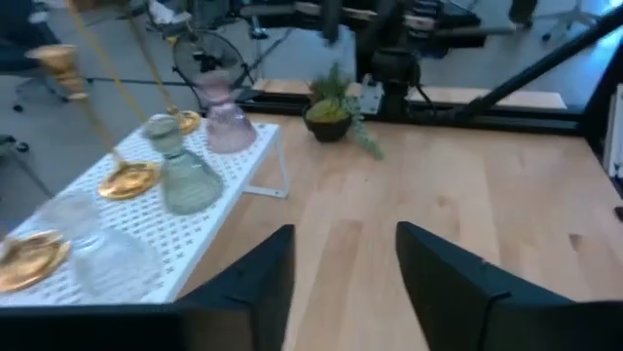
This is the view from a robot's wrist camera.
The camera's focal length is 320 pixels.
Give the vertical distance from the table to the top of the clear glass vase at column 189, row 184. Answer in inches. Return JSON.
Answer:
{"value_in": 9}
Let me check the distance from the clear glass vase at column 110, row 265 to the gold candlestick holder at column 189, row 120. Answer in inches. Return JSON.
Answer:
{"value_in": 11}
